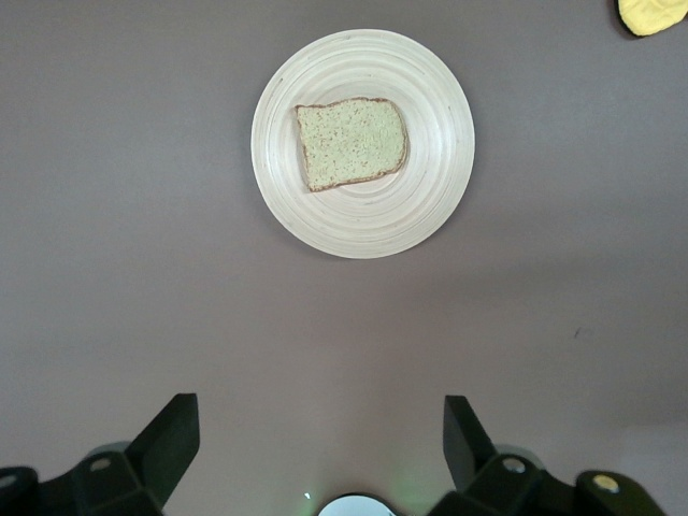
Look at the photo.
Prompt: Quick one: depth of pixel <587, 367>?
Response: Maybe 0.653 m.

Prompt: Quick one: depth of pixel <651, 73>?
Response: Maybe 0.569 m.

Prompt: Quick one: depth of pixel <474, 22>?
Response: Maybe 0.569 m.

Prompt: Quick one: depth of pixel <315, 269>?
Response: Maybe 0.640 m.

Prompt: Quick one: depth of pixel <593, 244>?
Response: Maybe 0.616 m.

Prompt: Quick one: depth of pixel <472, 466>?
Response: Maybe 0.116 m.

